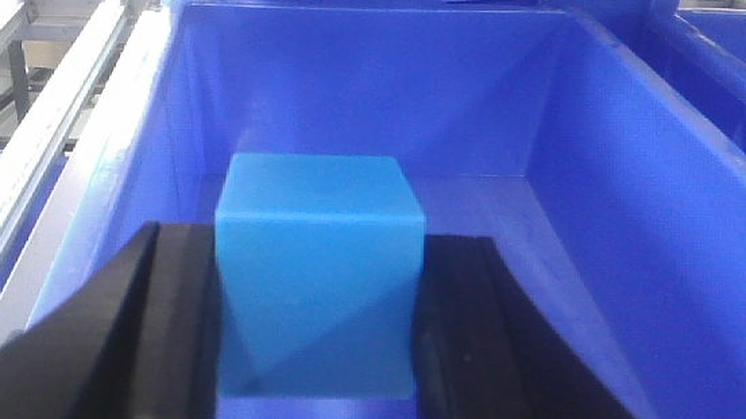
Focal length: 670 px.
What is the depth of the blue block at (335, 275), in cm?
11.1
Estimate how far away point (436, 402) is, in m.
0.083
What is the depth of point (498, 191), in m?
0.616
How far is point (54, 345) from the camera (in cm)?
7.8
